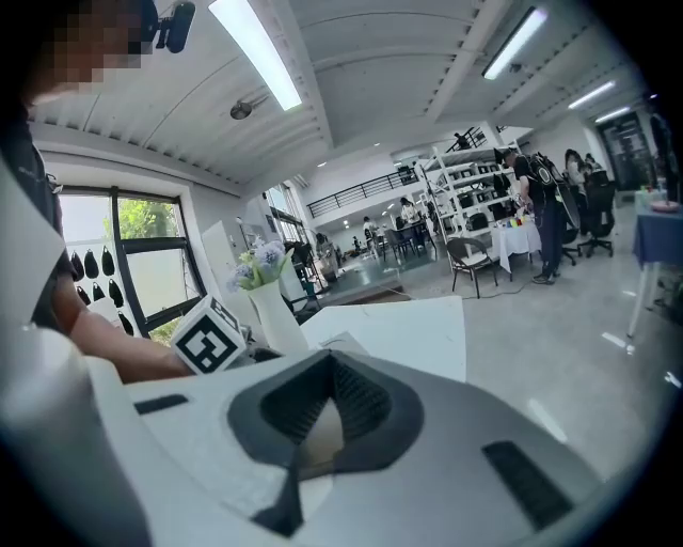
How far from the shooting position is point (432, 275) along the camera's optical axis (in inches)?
105.54

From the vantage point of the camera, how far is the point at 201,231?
167.7 centimetres

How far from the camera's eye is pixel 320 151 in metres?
2.34

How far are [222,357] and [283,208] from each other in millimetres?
4481

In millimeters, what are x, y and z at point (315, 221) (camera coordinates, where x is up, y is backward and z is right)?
(1297, -4004, -565)

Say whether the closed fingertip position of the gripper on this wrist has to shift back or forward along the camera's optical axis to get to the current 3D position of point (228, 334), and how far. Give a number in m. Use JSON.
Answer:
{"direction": "forward", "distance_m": 0.038}

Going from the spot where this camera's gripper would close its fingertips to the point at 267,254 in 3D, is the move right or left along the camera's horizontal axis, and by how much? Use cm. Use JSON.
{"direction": "left", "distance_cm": 14.6}

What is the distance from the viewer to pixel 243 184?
8.674 feet

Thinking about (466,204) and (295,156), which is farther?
(295,156)

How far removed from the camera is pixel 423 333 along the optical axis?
1.376 ft

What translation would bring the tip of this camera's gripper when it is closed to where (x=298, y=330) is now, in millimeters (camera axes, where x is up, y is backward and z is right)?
(-95, -283, -92)

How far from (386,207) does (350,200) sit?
3.053 ft

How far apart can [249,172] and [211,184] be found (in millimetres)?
732

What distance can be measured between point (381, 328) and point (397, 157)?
201.15 inches

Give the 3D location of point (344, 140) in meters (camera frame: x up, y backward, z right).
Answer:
(2.220, -2.273, 0.114)

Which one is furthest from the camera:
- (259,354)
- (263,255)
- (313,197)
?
(313,197)

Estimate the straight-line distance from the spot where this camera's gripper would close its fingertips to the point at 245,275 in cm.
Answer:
29.1

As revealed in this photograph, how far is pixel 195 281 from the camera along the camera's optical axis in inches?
66.76

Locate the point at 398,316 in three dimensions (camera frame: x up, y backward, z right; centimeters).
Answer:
(-16.6, -56.8, 22.8)

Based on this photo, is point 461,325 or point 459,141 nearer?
point 461,325

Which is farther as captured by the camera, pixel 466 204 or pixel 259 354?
pixel 466 204

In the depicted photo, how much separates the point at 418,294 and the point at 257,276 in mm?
2366

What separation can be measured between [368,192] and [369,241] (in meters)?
1.26

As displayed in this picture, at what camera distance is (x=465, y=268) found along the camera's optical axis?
1.61m

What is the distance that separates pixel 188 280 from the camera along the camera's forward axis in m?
1.70

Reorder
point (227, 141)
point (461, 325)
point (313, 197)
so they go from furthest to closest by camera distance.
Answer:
point (313, 197), point (227, 141), point (461, 325)

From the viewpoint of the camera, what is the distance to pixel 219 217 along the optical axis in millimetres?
2049
